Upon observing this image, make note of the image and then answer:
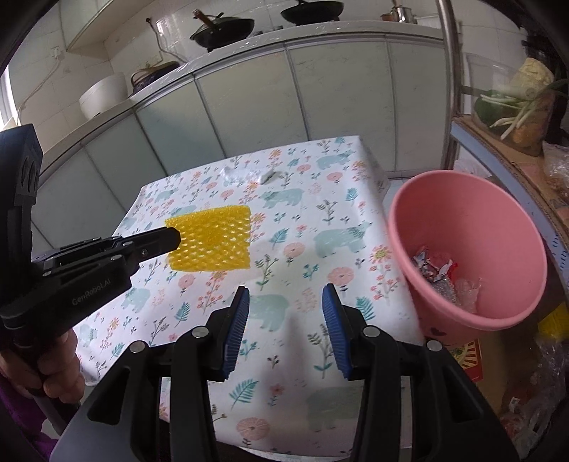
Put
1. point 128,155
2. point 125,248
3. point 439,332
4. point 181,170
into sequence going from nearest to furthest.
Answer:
point 125,248 → point 439,332 → point 128,155 → point 181,170

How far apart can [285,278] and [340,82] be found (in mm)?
823

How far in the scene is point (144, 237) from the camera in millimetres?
135

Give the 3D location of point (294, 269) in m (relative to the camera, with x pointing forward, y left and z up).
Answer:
(0.216, -0.009, -0.035)

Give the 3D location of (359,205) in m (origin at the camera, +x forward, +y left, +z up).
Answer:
(0.248, -0.087, 0.034)

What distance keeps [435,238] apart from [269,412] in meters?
0.341

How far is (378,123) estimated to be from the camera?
0.794 meters

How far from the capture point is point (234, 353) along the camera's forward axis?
79 millimetres

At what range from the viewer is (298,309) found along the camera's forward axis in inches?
7.21

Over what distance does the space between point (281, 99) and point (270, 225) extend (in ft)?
2.374

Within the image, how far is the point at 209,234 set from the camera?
0.566 feet

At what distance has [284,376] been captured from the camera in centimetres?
14.2

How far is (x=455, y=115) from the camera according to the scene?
32.1 centimetres

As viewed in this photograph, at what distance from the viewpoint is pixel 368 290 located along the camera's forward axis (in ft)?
0.574

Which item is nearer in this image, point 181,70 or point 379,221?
point 379,221

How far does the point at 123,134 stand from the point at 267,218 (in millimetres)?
950

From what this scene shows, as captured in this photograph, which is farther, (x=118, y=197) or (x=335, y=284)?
(x=118, y=197)
